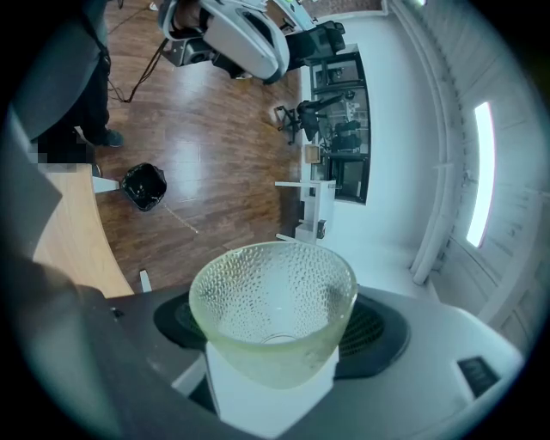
Query: Find the distance between pixel <310, 179> and the camera. Tell me briefly.
Result: Close to 278 centimeters.
Query: Pixel <376, 228> and pixel <269, 139>: which one is nearer to the camera? Tell me briefly.
Result: Going with pixel <269, 139>.
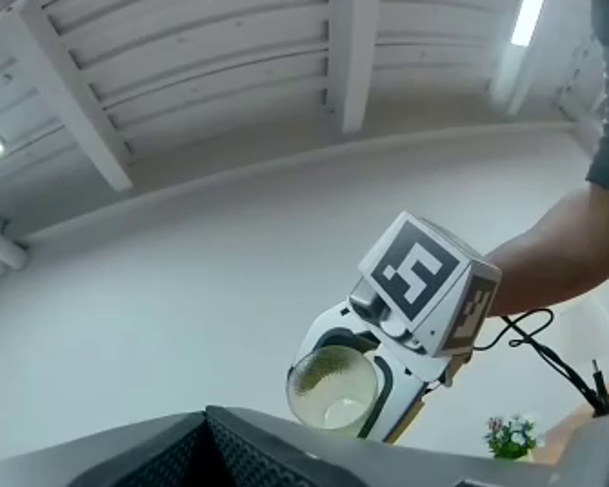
Query: Find the distance between the cup at pixel <333, 386> and the camera. Tell me briefly.
Result: Close to 26 centimeters.
Query: Pixel <388, 317> and pixel <2, 387>: which one is nearer to the camera? Tell me briefly.
Result: Going with pixel <388, 317>.
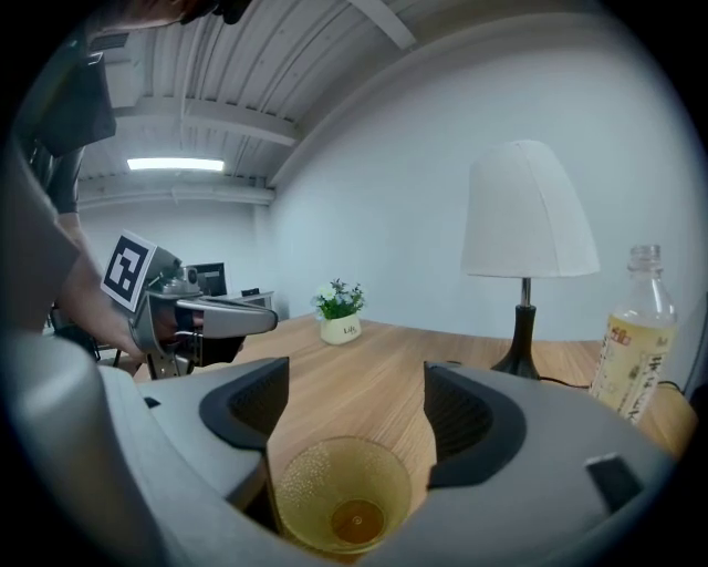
Query: Find the distance between pixel <237, 208> and the camera. Tell me briefly.
Result: Close to 257 centimeters.
Query: Pixel <461, 317> and pixel <311, 385>: which one is nearer to the camera? Tell me briefly.
Result: Going with pixel <311, 385>.
